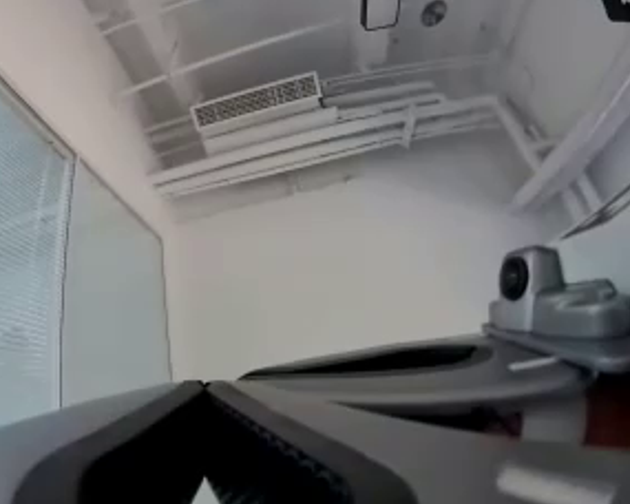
(1) Checking: how far is pixel <401, 127> from my camera right now in m?
Solution: 2.82
(2) Can you tell how far pixel <290, 1> is from the camera in m?
Solution: 2.08
(3) Distance of pixel <465, 51> from the lens in m?
Solution: 3.02
